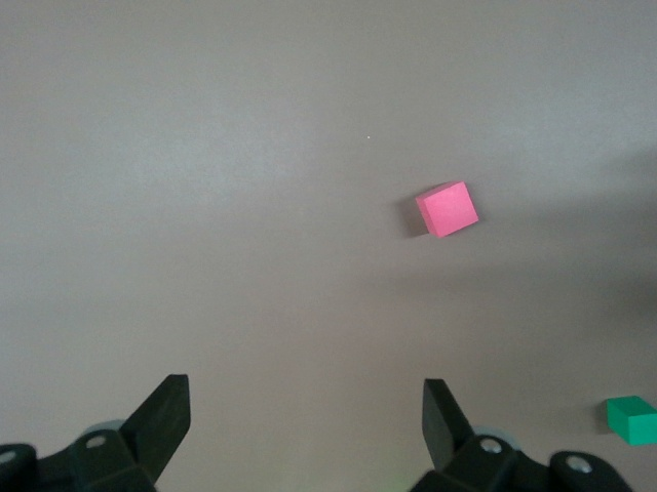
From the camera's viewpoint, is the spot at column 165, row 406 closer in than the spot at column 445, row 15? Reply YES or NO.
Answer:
YES
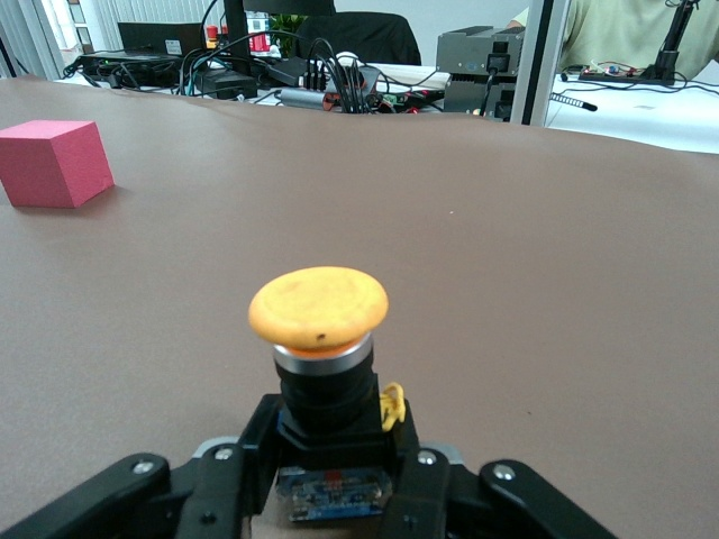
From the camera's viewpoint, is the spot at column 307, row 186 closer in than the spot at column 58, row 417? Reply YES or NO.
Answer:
NO
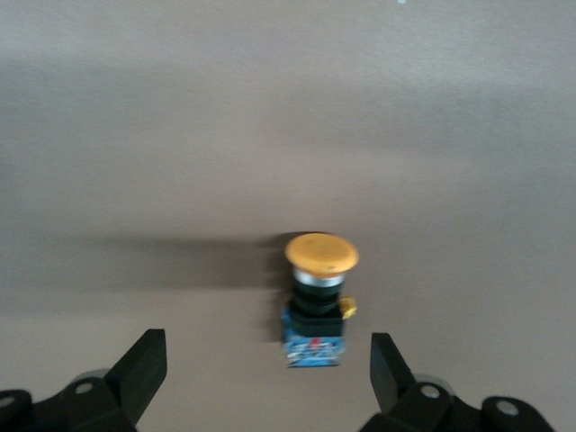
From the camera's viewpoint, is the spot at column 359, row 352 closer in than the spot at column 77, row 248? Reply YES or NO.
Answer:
NO
